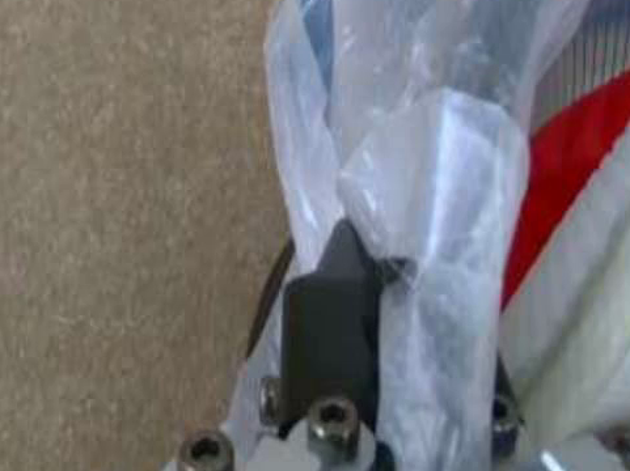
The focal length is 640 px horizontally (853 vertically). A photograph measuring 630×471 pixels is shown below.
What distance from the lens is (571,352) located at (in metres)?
0.134

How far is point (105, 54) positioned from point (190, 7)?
6.5 centimetres

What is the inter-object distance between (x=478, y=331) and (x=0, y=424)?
0.341 meters

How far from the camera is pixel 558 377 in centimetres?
13.5

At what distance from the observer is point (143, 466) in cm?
37.7

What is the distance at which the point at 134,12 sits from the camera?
443mm

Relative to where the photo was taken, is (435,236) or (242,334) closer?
(435,236)

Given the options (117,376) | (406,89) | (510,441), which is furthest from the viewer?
(117,376)

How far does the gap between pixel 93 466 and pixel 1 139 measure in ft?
0.549

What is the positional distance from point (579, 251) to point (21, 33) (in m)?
0.394

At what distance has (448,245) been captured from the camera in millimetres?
108

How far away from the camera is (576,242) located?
0.139 m

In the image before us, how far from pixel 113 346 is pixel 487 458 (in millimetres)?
328

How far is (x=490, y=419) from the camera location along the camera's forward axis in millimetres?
105

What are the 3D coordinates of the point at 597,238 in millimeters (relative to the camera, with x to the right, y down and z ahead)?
(60, 1, 136)

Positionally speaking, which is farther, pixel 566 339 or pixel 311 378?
pixel 566 339

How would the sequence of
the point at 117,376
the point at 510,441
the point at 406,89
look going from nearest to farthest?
the point at 510,441
the point at 406,89
the point at 117,376

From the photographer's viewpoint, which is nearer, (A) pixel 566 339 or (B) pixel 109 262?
(A) pixel 566 339

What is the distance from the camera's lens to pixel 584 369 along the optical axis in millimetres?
131

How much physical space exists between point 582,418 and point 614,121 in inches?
4.01

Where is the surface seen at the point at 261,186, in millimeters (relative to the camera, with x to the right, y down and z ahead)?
(-37, -25, 440)

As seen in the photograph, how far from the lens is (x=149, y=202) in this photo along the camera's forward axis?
419mm

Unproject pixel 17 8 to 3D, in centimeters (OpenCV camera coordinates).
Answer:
(-19.8, -11.4, 42.5)
